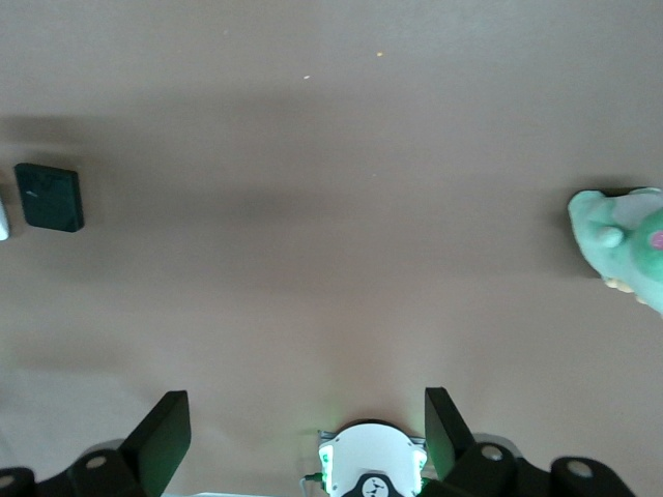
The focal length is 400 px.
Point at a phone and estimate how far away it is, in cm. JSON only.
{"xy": [51, 196], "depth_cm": 51.3}
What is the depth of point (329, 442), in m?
0.70
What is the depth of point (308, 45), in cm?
43.3
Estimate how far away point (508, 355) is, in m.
0.60
